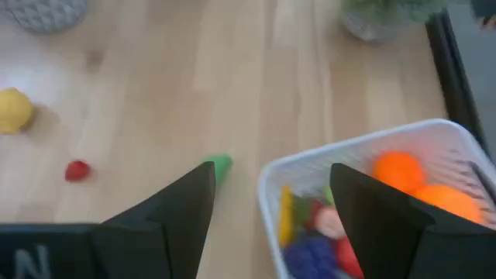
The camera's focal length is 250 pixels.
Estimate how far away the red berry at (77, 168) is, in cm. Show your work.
True size ≈ 2.5 cm
Edge pixels: (77, 160), (77, 180)
Apparent size = 180 − 160 = 20 px
Distance from the camera = focal length × true size / apparent size = 250 × 2.5 / 20 = 31.2 cm
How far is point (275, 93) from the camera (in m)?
0.34
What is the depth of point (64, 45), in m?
0.38
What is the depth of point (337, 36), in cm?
36.9
